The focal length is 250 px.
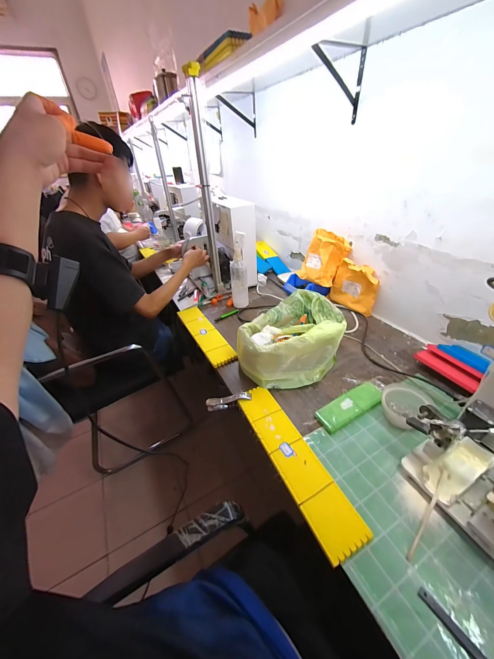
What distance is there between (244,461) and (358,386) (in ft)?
2.520

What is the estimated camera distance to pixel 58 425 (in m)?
0.862

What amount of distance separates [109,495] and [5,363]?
1.086 m

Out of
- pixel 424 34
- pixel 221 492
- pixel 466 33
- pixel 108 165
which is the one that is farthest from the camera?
pixel 221 492

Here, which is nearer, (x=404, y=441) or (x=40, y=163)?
(x=40, y=163)

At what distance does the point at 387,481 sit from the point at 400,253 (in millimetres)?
610

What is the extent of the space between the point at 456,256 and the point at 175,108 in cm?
215.4

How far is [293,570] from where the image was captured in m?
0.429

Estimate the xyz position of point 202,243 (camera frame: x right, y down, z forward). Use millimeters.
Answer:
(-199, -382, 1100)

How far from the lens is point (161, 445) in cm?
118.9

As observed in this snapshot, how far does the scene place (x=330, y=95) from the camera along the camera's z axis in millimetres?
793

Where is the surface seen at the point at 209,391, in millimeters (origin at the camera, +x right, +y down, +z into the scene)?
(-197, 325, 1293)

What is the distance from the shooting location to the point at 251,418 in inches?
22.24

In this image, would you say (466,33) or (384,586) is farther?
(466,33)

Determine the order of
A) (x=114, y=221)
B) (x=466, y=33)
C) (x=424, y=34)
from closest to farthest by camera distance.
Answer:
(x=466, y=33) < (x=424, y=34) < (x=114, y=221)

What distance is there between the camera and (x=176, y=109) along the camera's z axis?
1821mm

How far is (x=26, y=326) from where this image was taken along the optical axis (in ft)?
0.927

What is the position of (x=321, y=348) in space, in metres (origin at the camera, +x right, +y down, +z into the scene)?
(0.205, 0.052, 0.676)

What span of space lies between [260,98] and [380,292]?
98.0 cm

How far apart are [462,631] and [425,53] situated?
1.037m

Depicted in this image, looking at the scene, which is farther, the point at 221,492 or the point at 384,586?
the point at 221,492

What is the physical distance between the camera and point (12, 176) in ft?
0.897

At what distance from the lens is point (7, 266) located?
0.265 metres
